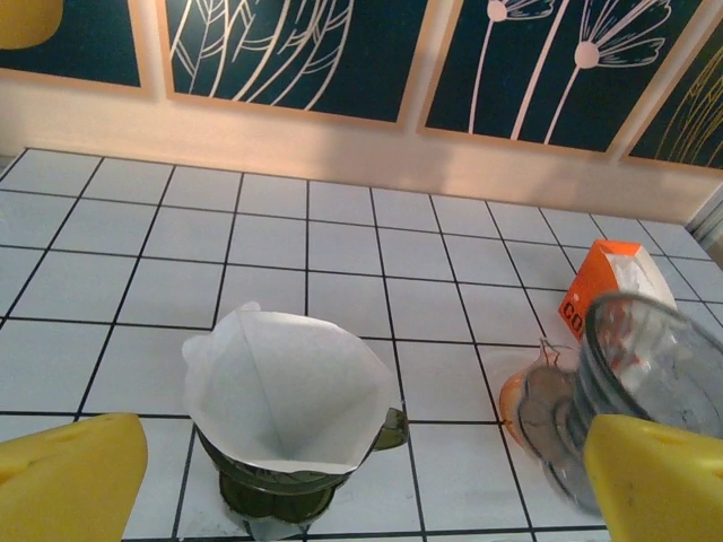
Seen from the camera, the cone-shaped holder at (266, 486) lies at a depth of 8.4 inches.
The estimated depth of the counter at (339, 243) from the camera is 24.1 inches.
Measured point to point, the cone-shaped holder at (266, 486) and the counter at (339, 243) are 16.7 inches apart.
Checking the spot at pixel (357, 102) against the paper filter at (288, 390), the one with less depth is the paper filter at (288, 390).
